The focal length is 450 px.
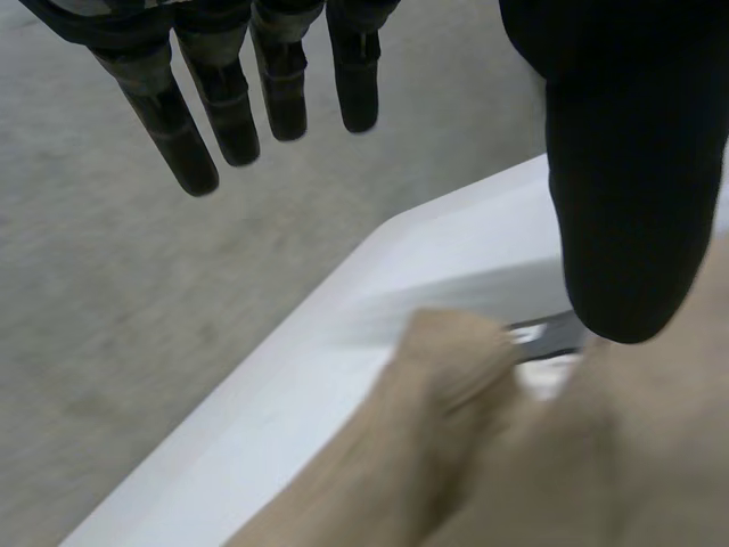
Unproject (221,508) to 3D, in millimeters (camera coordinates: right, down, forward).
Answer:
(-122, 197, 377)

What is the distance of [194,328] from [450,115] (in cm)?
84.5

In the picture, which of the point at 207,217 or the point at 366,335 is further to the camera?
the point at 207,217

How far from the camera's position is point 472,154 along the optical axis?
3.918 ft

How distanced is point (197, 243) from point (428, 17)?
89.9cm

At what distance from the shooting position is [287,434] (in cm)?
42.4

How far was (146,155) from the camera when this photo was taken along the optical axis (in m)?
0.683

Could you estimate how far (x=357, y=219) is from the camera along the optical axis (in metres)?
0.914

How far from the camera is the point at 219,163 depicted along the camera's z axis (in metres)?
0.749

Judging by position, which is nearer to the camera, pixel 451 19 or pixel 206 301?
pixel 206 301

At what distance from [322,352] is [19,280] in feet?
1.296

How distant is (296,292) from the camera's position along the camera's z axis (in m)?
0.799

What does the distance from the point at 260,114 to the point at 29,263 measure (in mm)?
444

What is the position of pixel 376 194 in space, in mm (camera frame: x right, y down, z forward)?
(23, -178, 960)

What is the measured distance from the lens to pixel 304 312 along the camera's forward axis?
0.741 m

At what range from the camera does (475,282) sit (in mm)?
490

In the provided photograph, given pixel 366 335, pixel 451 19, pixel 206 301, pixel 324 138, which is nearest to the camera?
pixel 366 335
